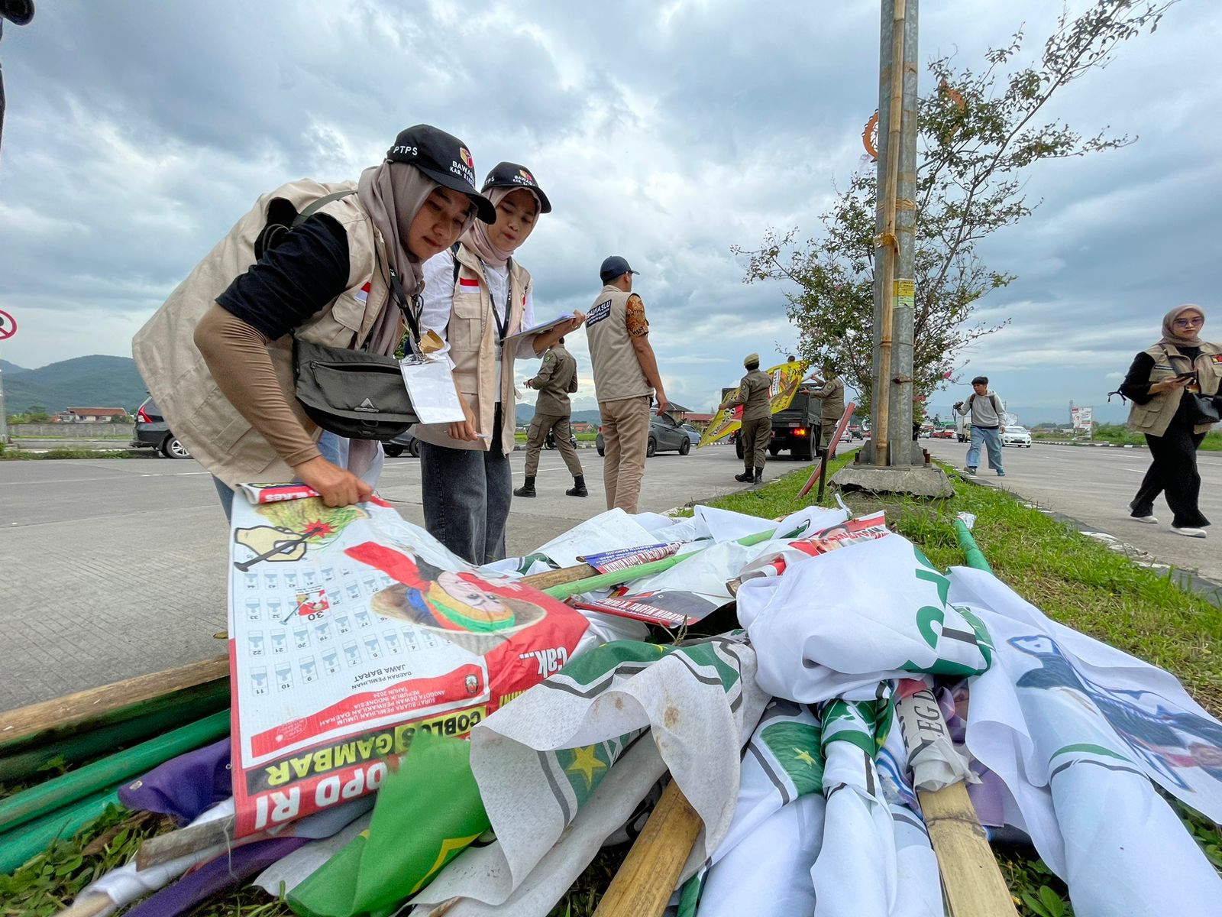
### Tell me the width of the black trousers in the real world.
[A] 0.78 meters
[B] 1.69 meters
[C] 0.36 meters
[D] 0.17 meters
[C]

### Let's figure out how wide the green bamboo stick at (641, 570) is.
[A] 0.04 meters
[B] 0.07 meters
[A]

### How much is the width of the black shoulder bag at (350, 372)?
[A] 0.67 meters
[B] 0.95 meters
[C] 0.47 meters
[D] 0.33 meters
[D]

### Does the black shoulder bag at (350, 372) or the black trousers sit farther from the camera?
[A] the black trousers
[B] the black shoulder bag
[A]

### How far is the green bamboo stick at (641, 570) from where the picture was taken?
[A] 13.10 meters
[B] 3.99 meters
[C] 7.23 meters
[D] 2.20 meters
[D]

